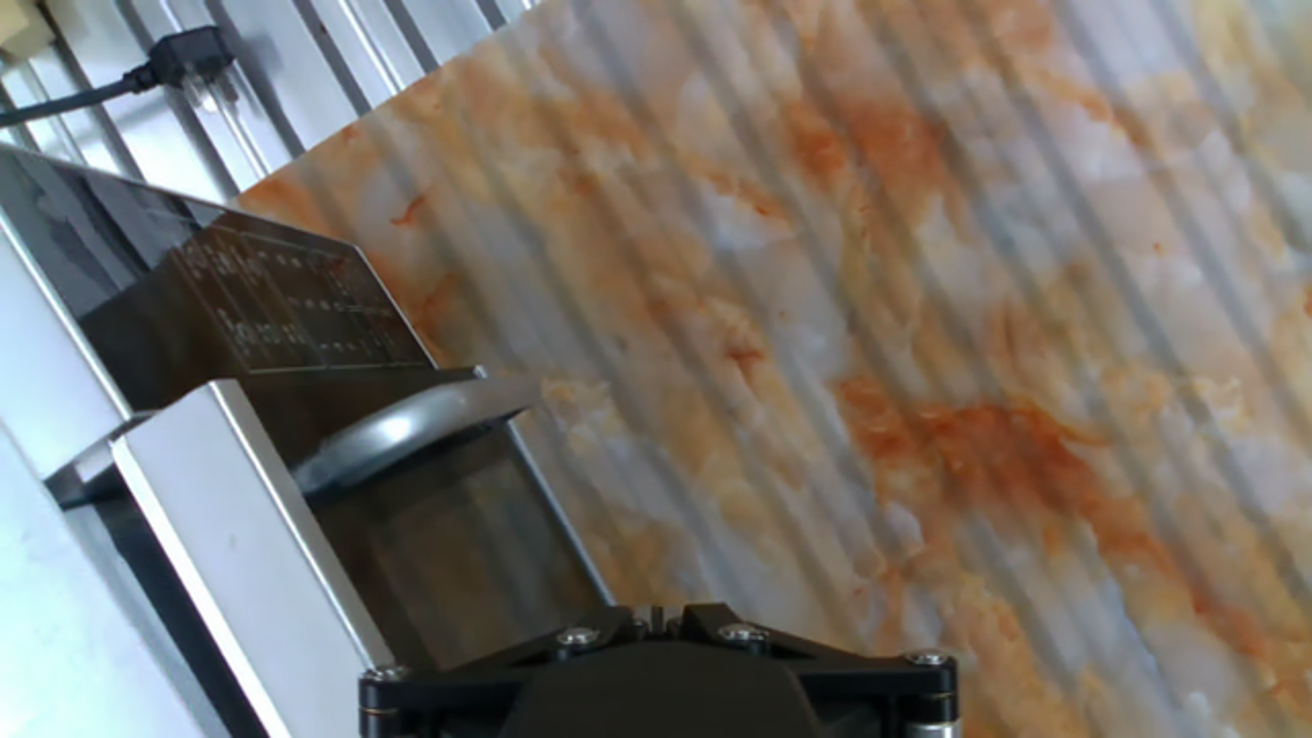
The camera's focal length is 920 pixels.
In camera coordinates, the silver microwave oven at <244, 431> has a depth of 20.7 cm.
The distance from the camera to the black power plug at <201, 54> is 44.1 cm.
